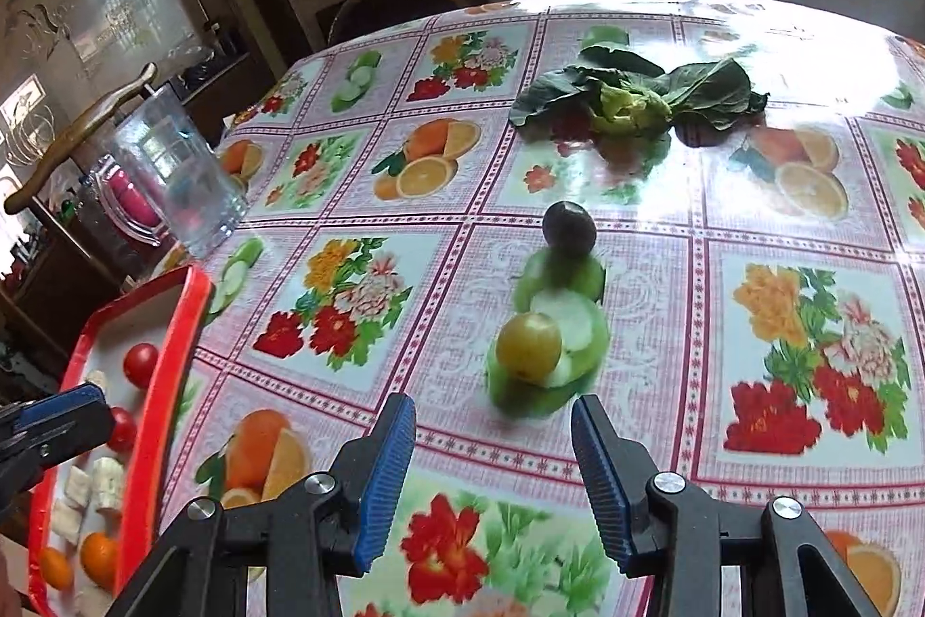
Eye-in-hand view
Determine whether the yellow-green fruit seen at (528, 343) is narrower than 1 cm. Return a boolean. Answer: False
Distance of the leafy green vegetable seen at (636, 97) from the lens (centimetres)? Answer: 21.7 cm.
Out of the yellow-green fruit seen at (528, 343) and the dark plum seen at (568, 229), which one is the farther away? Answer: The dark plum.
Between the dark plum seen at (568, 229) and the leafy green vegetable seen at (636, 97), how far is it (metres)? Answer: 0.106 m.
